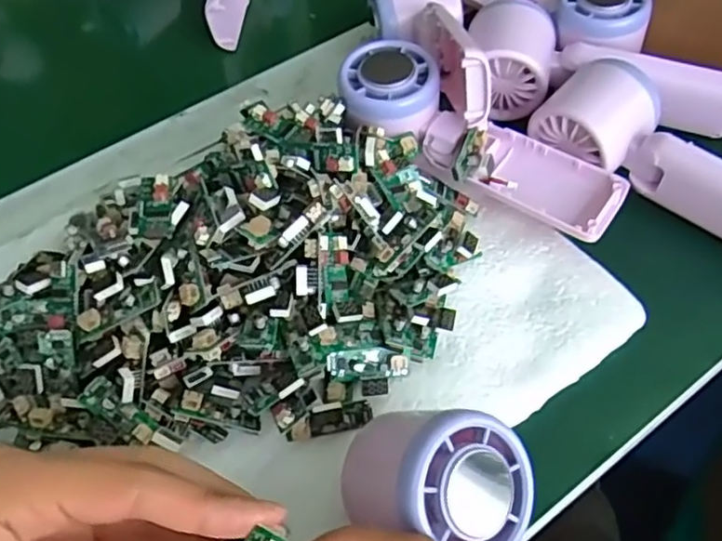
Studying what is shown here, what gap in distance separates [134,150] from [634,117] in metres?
0.31

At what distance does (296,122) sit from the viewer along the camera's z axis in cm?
34.1

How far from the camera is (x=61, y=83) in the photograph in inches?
32.30

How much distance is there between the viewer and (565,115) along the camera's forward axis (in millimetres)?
350

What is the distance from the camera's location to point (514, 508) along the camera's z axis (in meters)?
0.24

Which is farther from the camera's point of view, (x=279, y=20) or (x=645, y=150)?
(x=279, y=20)

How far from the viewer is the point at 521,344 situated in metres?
0.32

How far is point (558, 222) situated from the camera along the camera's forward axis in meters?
0.33

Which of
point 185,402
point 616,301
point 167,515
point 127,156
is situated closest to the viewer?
point 167,515

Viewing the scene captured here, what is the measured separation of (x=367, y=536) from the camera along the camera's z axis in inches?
8.32

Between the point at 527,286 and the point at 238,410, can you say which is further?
the point at 527,286

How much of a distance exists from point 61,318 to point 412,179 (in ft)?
0.59

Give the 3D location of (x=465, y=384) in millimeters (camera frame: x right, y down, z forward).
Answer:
(49, 53, 304)

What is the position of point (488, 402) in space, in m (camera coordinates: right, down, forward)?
(0.059, 0.061, 0.300)

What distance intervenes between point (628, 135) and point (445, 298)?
136 mm

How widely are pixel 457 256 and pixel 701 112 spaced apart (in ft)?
0.59

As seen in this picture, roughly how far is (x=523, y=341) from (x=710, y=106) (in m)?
0.19

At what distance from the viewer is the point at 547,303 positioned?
326 millimetres

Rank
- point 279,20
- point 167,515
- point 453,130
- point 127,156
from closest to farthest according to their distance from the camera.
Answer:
point 167,515 < point 453,130 < point 127,156 < point 279,20

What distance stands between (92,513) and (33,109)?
0.74 metres

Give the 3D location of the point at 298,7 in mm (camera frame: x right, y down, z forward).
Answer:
(-82, -344, 861)

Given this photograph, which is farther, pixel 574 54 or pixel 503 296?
pixel 574 54

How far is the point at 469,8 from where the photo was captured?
41.6 cm
